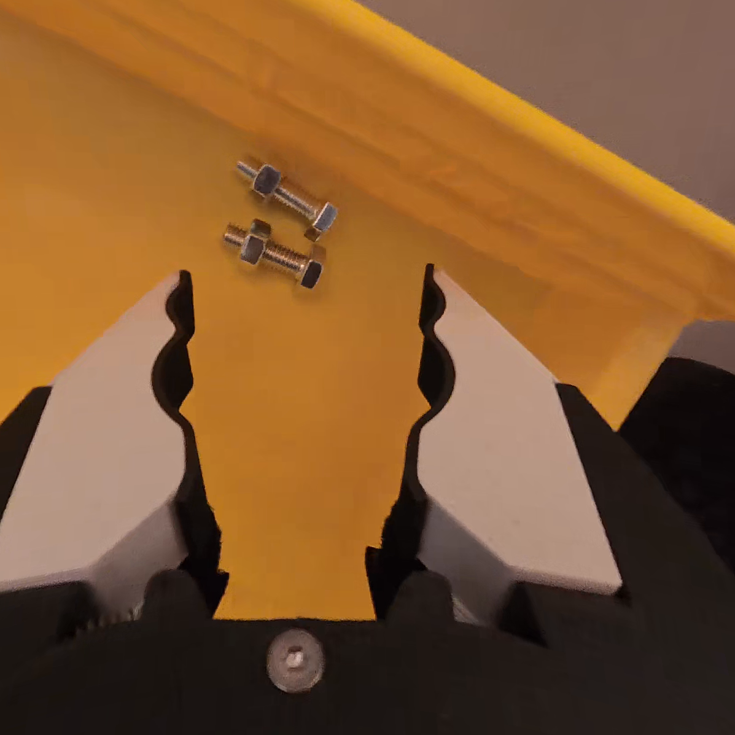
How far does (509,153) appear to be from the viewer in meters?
0.096

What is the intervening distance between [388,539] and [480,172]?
0.167 meters

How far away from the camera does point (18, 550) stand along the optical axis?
0.062 metres

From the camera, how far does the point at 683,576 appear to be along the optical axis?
0.227 ft

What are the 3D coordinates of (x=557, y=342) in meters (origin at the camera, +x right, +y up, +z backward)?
(0.069, 0.011, -0.193)

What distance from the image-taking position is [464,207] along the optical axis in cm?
14.5

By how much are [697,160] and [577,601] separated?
20.6cm

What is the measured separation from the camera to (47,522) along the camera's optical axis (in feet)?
0.215

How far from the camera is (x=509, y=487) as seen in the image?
0.253ft

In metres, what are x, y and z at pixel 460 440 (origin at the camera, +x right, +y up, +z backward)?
(0.014, -0.011, -0.083)

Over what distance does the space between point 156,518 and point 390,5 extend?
0.177 m

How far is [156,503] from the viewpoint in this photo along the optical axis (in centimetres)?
6.9

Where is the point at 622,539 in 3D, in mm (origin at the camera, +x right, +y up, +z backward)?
(33, -22, -72)

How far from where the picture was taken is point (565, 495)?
0.077m

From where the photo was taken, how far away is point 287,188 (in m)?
0.161
